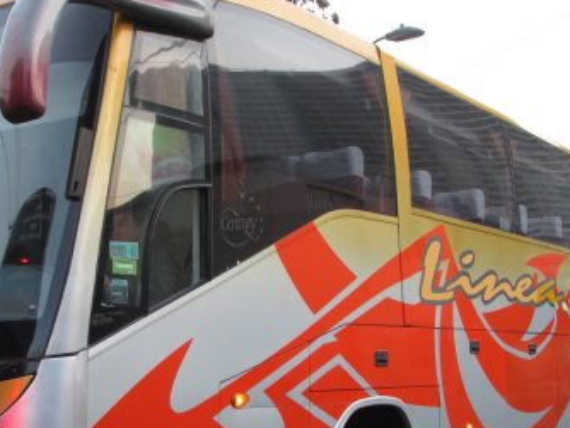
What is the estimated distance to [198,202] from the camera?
448cm

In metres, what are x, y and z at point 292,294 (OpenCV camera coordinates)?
(0.04, 0.46, 5.02)

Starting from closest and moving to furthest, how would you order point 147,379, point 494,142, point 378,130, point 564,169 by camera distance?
point 147,379, point 378,130, point 494,142, point 564,169

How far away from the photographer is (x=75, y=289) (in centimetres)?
375

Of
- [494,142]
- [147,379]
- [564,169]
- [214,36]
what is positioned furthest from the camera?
[564,169]

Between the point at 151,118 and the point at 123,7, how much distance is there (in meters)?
0.55

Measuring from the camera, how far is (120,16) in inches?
165

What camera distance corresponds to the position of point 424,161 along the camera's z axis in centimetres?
671

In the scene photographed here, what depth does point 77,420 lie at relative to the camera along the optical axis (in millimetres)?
3641

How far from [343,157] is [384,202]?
0.53 metres

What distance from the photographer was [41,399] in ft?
11.7

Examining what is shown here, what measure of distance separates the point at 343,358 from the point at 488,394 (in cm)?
216

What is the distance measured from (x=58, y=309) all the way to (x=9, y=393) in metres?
0.41

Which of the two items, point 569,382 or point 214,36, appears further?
point 569,382

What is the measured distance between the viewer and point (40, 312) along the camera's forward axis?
12.1 feet

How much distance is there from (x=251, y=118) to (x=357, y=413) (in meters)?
2.07

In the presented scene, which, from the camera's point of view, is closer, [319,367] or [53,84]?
[53,84]

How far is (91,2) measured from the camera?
3.88 m

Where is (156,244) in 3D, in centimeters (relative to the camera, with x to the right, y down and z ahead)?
(-62, 15, 418)

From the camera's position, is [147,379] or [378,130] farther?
[378,130]

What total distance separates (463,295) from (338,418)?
204cm

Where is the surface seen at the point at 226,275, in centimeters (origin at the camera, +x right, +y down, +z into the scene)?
(-31, 32, 454)

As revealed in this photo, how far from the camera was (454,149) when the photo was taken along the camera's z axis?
7214 millimetres
